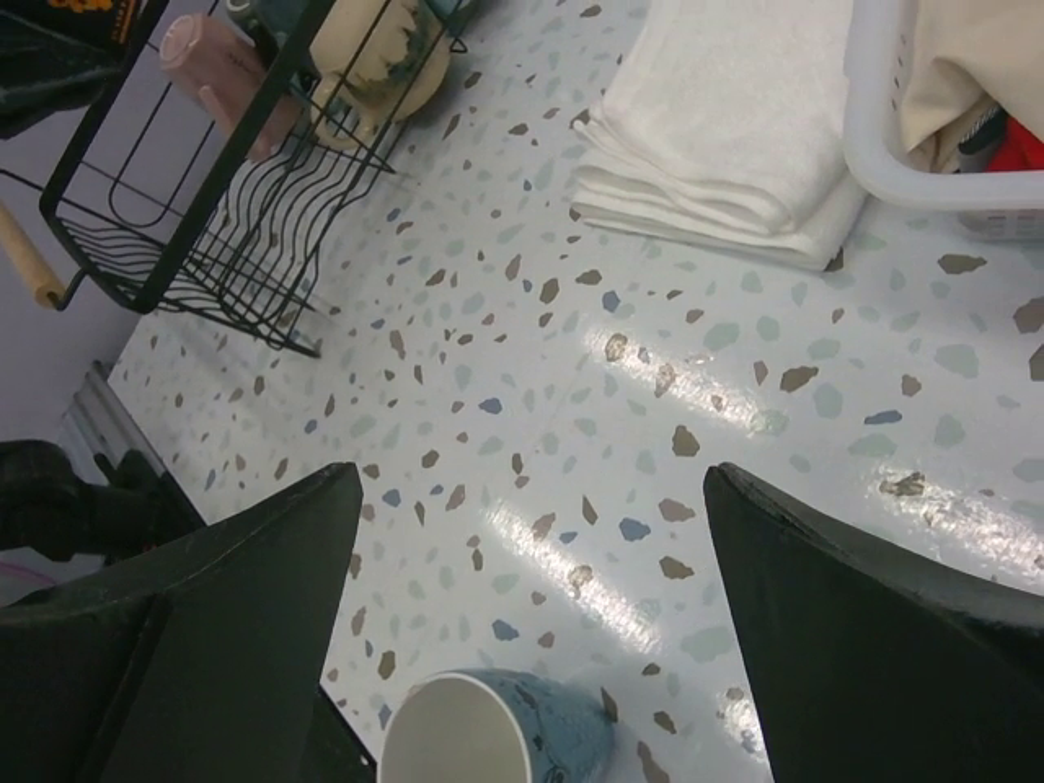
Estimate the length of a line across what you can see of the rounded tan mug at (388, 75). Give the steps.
Real span: about 9.7 cm
Edge pixels: (322, 75), (444, 75)
Span in the image = 444 - 322 = 122 px
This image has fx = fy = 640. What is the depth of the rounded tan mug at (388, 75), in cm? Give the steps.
Distance from the camera = focal length * real span / span in the image = 640 * 9.7 / 122 = 50.9 cm
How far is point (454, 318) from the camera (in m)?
0.485
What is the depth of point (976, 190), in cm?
22.0
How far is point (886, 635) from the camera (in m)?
0.073
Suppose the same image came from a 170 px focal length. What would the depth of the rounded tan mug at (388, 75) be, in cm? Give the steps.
Distance from the camera = focal length * real span / span in the image = 170 * 9.7 / 122 = 13.5 cm
